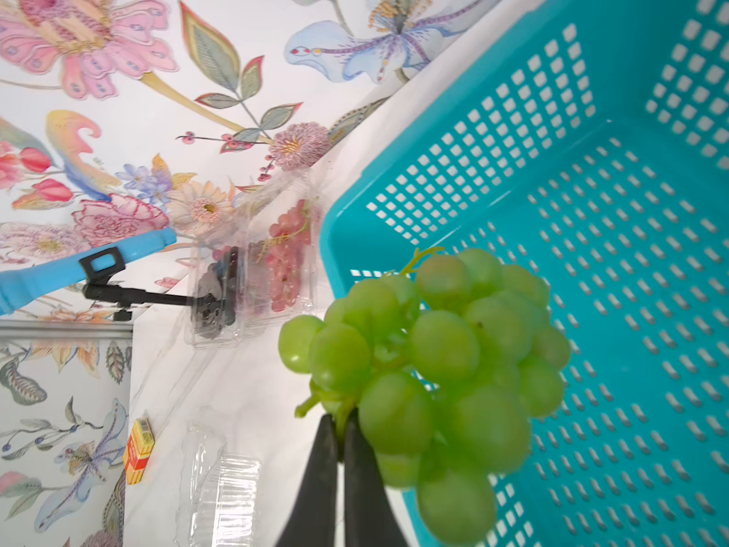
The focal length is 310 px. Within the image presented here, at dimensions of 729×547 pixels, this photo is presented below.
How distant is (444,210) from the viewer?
281 mm

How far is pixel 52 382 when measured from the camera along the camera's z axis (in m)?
0.64

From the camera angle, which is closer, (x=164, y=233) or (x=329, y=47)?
(x=329, y=47)

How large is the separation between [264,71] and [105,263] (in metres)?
0.31

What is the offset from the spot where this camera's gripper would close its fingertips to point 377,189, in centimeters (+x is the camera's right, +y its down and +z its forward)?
(1.9, -11.1, 15.1)

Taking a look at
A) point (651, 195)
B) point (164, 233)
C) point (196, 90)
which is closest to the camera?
point (651, 195)

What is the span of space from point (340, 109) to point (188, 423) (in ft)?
1.78

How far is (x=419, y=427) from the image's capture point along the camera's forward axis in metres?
0.08

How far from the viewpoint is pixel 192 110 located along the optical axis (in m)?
0.32

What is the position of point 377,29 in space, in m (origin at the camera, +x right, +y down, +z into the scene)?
(0.013, -0.240, 0.317)

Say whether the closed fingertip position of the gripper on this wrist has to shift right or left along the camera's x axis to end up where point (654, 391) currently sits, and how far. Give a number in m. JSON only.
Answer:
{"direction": "right", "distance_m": 0.190}

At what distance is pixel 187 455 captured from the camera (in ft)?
1.67

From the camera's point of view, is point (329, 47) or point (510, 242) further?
point (329, 47)

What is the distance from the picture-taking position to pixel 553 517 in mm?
232

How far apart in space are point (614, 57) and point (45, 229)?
66.4 centimetres

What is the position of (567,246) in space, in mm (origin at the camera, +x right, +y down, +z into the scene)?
(153, -20, 251)

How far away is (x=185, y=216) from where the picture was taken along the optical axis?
0.47 m

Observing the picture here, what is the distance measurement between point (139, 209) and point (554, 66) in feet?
1.67

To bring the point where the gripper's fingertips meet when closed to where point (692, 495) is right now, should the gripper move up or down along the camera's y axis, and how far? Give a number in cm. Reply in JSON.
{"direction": "down", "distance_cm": 7.1}

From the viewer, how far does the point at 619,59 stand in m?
0.21

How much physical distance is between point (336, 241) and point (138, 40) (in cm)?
25.2

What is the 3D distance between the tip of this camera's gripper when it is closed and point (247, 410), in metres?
0.40

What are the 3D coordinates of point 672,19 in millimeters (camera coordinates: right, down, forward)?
(170, -132, 183)

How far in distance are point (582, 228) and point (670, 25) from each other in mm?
116

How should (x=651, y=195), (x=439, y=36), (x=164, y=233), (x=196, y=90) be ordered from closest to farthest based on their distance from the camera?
1. (x=651, y=195)
2. (x=196, y=90)
3. (x=439, y=36)
4. (x=164, y=233)

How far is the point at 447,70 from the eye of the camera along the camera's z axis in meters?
0.34

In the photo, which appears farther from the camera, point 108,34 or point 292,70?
point 292,70
